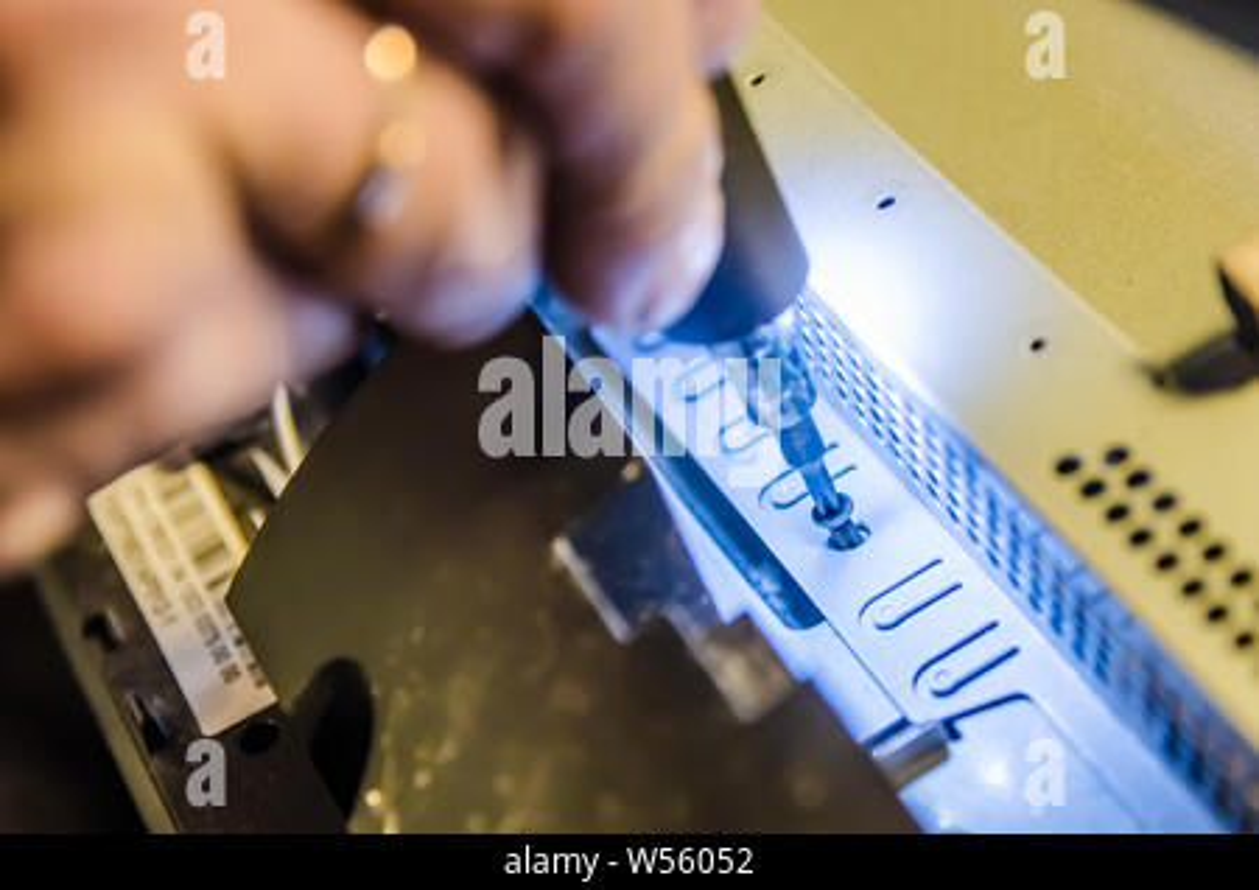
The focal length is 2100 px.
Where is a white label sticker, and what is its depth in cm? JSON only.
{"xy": [186, 586], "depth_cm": 44.1}
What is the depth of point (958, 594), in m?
0.363
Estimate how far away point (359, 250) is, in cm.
26.5
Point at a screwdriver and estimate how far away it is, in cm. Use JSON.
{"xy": [767, 314], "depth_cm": 33.2}
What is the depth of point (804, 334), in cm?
36.7
